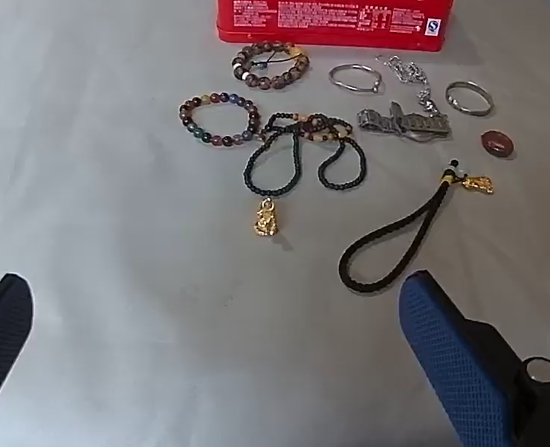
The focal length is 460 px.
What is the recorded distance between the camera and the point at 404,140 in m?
0.353

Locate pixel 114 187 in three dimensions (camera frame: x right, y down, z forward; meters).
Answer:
(-0.110, -0.023, 0.301)

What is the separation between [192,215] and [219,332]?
85 mm

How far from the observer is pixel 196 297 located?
25.6 cm

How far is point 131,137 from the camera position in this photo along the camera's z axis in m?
0.333

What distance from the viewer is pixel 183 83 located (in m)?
0.381

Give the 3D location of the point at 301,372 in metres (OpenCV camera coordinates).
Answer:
(0.015, 0.080, 0.235)

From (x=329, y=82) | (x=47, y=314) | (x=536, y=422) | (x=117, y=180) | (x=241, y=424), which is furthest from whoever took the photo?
(x=329, y=82)

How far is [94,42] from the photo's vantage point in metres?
0.419

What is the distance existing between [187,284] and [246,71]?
0.214 metres

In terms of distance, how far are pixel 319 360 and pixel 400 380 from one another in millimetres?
47

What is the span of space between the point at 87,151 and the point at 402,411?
0.278 metres

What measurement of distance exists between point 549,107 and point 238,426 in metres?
0.416

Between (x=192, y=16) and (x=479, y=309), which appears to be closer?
(x=479, y=309)

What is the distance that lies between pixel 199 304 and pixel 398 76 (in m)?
0.292

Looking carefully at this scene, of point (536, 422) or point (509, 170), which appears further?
point (509, 170)

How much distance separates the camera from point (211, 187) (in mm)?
309

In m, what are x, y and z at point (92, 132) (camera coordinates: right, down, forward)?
(-0.144, -0.069, 0.334)

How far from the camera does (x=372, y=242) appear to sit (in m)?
0.288

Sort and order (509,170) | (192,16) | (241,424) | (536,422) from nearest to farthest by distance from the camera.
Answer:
(536,422) → (241,424) → (509,170) → (192,16)

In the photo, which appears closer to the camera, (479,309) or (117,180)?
(479,309)

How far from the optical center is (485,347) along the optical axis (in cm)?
8.5

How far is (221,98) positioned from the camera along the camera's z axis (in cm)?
36.6
